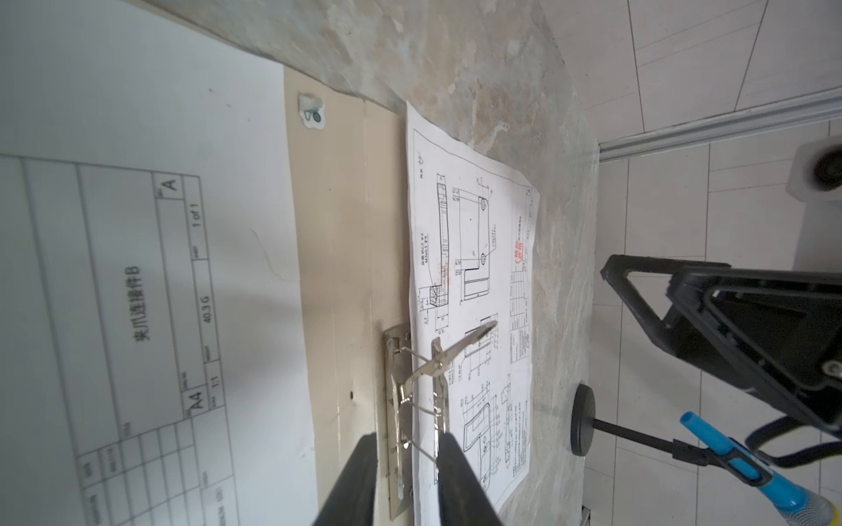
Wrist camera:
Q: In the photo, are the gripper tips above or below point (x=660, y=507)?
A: above
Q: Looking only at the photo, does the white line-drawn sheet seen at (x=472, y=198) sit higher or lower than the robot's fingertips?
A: higher
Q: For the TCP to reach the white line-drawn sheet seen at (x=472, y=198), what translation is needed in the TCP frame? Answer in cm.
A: right 5.1, up 3.9 and forward 16.2
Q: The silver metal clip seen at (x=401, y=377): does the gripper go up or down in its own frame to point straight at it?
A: down
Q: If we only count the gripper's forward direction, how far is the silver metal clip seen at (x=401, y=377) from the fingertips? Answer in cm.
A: 6.5
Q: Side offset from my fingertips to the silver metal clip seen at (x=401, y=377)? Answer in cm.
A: left 0.2
